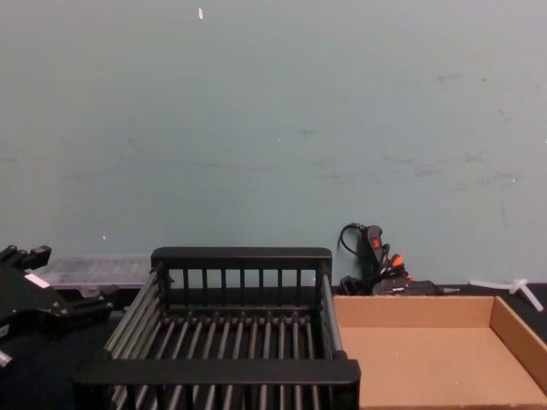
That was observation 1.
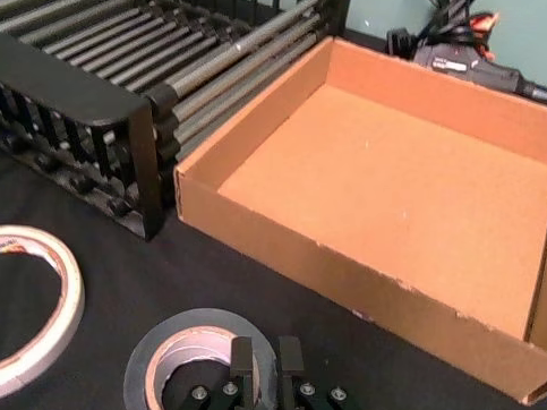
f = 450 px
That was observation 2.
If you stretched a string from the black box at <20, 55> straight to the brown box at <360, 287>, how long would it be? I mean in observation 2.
Looks like 0.203 meters.
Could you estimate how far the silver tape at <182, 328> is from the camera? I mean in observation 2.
Close to 0.188 meters.
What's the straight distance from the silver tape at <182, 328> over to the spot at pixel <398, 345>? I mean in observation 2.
approx 0.107 meters
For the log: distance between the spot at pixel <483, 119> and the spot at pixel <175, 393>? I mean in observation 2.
Estimated: 0.285 meters.
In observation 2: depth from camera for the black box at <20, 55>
It's 0.215 meters away.
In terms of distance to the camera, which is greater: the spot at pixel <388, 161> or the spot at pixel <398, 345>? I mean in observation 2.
The spot at pixel <388, 161> lies farther out.
